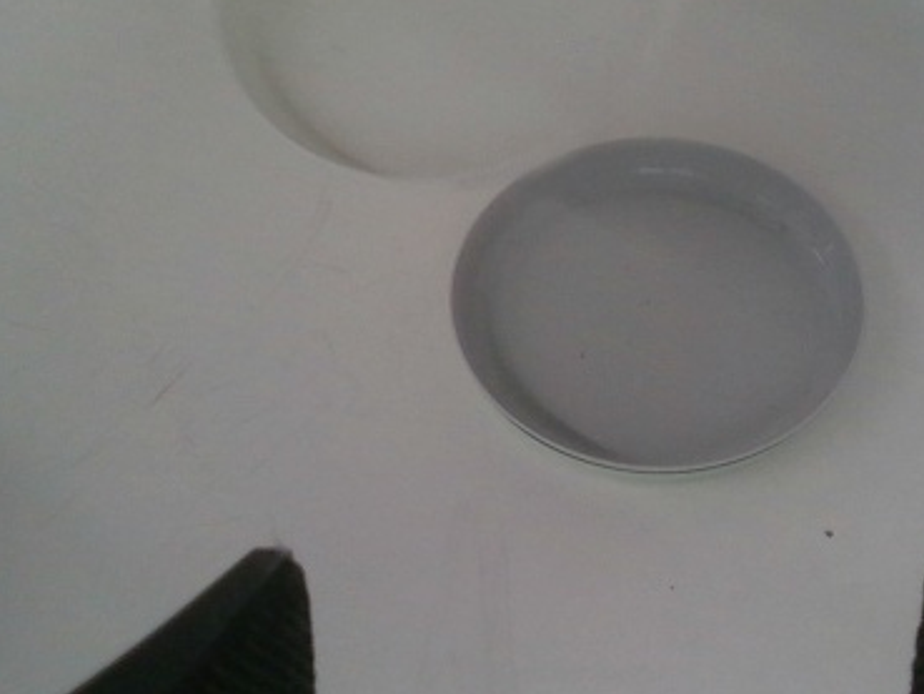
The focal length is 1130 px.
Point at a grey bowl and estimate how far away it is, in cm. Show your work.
Location: (659, 301)
Endpoints: (451, 304), (862, 304)
Apparent size = 862 - 451 = 411 px
True size ≈ 18.5 cm
Depth = focal length * true size / apparent size = 1130 * 18.5 / 411 = 50.9 cm
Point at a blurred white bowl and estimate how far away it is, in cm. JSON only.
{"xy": [431, 46], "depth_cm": 61.8}
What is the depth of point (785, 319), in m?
0.513
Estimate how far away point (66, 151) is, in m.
0.608
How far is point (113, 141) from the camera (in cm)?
60.8
